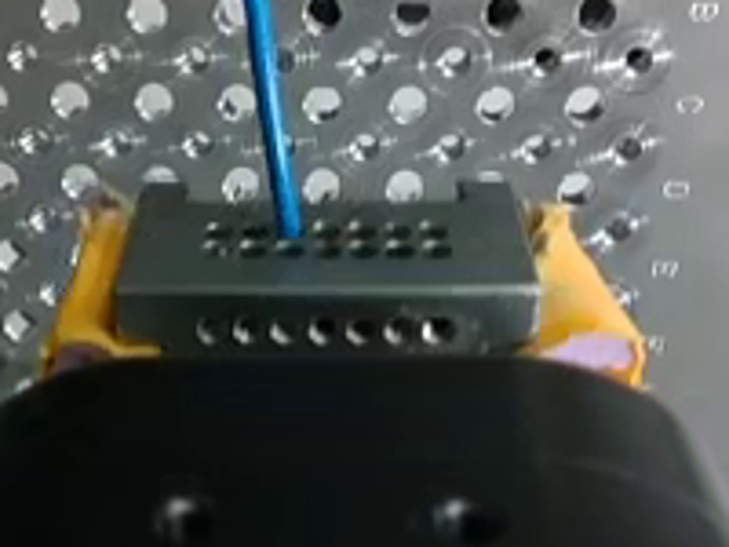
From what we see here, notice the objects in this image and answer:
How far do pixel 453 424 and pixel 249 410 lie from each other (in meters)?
0.015

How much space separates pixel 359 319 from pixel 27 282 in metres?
0.189

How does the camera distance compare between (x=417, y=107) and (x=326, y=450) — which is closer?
(x=326, y=450)

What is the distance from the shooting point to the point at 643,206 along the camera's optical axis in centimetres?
26.6

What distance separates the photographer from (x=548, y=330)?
116 millimetres

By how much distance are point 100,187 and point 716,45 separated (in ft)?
0.481

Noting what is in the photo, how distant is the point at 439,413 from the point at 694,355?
217 mm

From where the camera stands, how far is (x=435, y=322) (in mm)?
113

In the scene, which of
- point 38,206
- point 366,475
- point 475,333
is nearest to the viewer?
point 366,475

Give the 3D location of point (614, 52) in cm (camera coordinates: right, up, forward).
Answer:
(5.5, 4.9, 25.2)

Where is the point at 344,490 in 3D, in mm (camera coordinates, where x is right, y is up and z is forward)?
(-1, -14, 71)

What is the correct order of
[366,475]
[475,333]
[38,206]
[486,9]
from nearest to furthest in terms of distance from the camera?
[366,475], [475,333], [486,9], [38,206]

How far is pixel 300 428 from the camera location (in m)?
0.077

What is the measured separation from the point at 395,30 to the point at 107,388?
18.4 centimetres

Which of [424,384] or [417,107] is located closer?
[424,384]

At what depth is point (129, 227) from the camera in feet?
0.402

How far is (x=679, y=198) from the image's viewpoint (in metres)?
0.265

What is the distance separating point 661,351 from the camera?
0.923 feet

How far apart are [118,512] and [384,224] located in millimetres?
59

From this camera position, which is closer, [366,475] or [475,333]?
[366,475]

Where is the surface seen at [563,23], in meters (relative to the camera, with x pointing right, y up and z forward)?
(0.044, 0.055, 0.250)

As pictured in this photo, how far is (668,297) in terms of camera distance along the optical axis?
0.903 feet

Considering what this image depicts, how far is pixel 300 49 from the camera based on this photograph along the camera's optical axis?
25.4 centimetres
